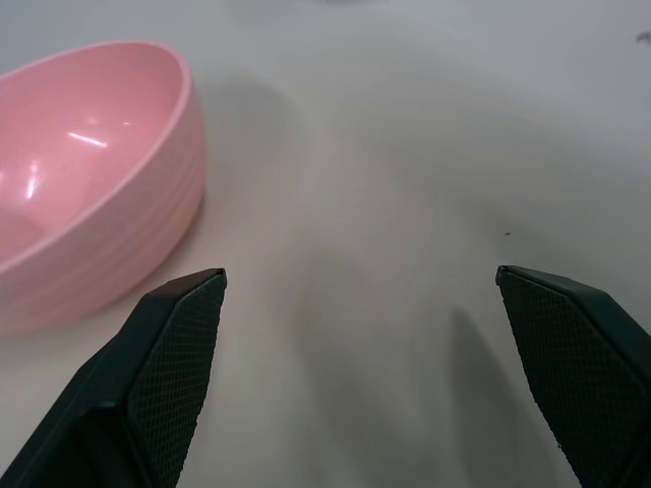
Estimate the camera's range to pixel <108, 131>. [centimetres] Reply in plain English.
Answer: Close to 21.0 centimeters.
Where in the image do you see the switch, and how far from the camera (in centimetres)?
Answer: I can't answer that: there isn't a switch in the photo.
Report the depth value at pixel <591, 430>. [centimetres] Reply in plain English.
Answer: 6.7 centimeters.
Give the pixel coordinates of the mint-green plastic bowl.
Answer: The camera can't see the mint-green plastic bowl from here.
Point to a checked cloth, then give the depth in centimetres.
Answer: I can't see the checked cloth here.
